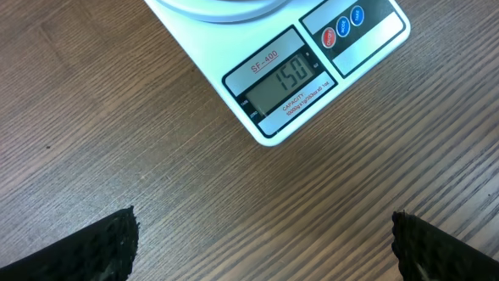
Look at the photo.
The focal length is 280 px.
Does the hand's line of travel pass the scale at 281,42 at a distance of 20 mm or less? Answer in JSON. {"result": false}
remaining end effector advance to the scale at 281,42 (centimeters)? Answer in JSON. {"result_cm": 13.7}
